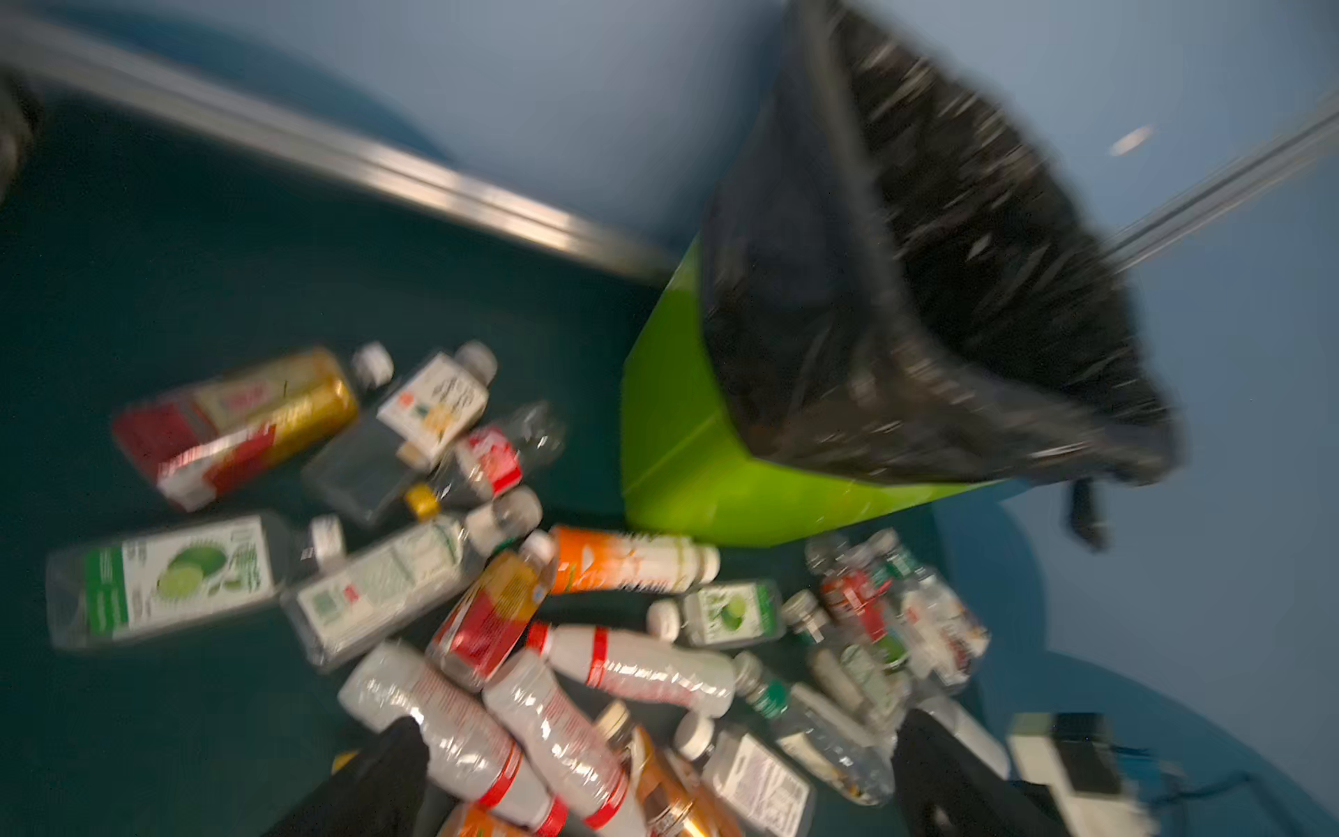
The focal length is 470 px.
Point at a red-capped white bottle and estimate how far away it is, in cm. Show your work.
Location: (630, 664)
Edges: (526, 642), (734, 688)
Apparent span = √((734 - 526)² + (688 - 642)²) = 213 px
True span ≈ 20.8 cm
Distance from the camera = focal length · true span / apparent span = 470 · 20.8 / 213 = 45.9 cm
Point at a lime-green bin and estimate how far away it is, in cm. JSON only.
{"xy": [699, 489], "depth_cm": 41.2}
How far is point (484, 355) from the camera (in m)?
0.491
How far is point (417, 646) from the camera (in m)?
0.411
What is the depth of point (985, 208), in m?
0.415
